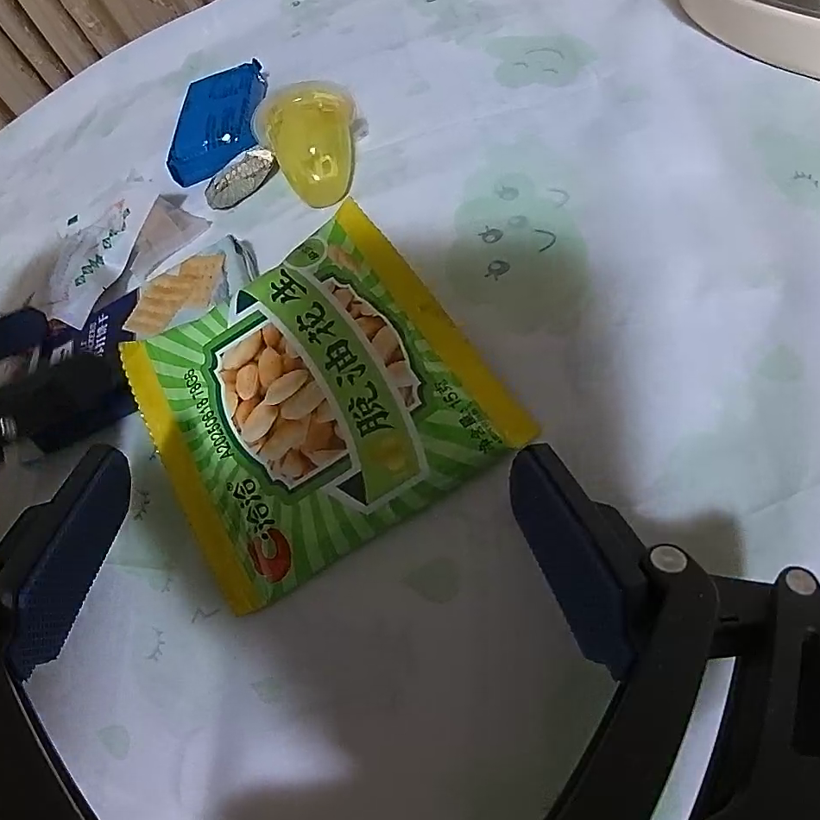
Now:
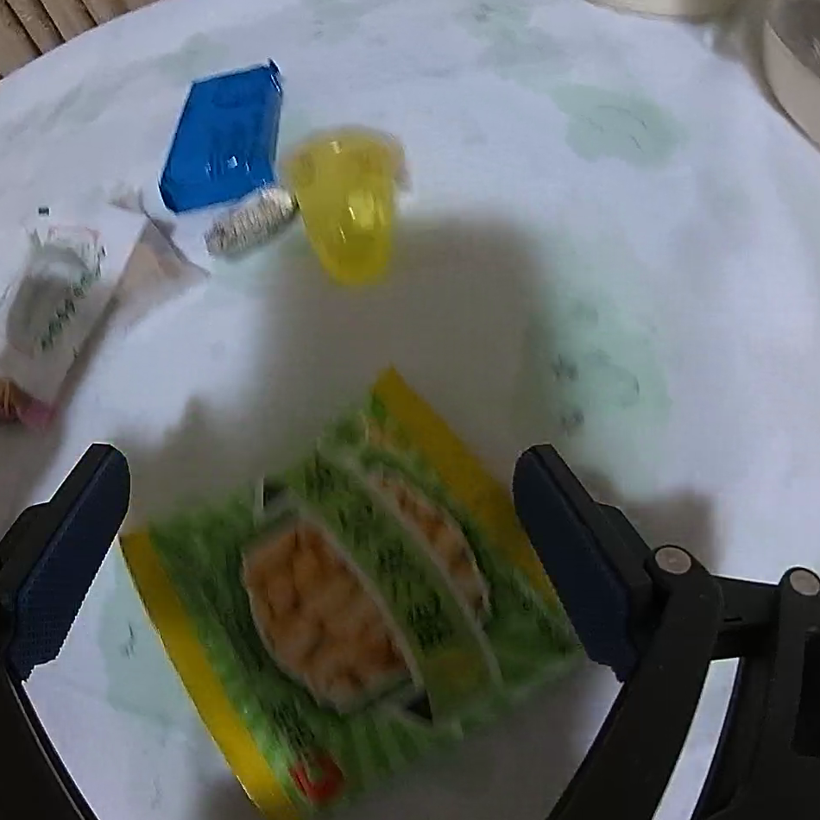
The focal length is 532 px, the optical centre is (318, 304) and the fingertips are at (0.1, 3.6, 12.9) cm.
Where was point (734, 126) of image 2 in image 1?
[642, 43]
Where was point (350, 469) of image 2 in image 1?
[308, 282]
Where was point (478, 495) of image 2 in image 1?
[417, 305]
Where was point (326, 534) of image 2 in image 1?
[286, 333]
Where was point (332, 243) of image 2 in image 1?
[301, 175]
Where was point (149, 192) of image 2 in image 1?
[160, 176]
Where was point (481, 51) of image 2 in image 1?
[429, 25]
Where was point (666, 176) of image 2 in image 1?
[577, 88]
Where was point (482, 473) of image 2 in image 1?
[420, 287]
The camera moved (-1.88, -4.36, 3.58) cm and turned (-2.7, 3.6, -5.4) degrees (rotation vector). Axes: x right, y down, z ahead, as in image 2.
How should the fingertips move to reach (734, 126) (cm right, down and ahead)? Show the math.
Same point in image 1: (642, 43)
Lens distortion: too large to triangulate
Depth ≈ 15.7 cm
Right of the camera ≈ 16.9 cm
Down from the camera ≈ -7.2 cm
From the fingertips = (right, down, depth) - fingertips = (16.9, -7.2, 15.7) - (0.1, 3.6, 12.9) = (16.8, -10.8, 2.8) cm
Would the fingertips close on that exact spot? no
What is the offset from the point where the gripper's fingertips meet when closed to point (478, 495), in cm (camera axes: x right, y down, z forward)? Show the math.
Same point in image 1: (417, 305)
Lens distortion: significant, but it mostly cancels in the depth
Without the rotation = (417, 305) rotated by (2.7, -3.6, 5.4) degrees = (384, 288)
Shift in y = 288 - 495 = -207 px
Pixels from centre = 288 - 304 = -16 px
Depth = (focal length · move down - pixels from centre · move ahead) / shift = (532 · (-4.36) - (-16) · 3.58) / (-207) = (-2319.52 - (-57.28)) / (-207) = -2262.24 / (-207) = 10.9 cm
Right of the camera ≈ 3.6 cm
Down from the camera ≈ 4.2 cm
From the fingertips = (right, down, depth) - fingertips = (3.6, 4.2, 10.9) - (0.1, 3.6, 12.9) = (3.5, 0.6, -2.0) cm
Would the fingertips close on that exact spot? maybe
